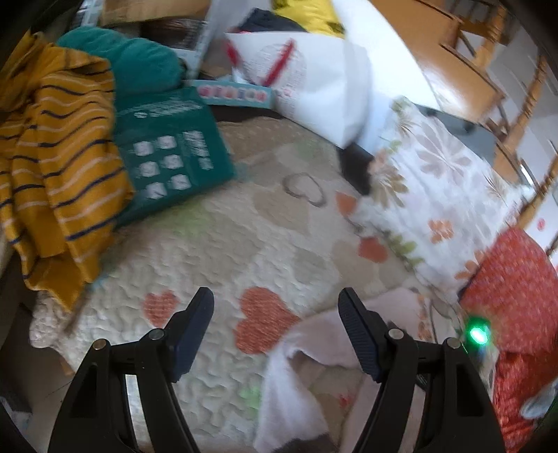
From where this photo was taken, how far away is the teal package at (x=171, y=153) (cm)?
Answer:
27
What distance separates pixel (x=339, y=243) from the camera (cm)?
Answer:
40
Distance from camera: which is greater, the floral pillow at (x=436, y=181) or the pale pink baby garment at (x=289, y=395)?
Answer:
floral pillow
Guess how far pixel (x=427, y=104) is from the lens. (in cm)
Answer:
46
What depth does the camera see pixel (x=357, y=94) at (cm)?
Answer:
48
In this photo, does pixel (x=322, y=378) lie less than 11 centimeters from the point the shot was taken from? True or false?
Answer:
false
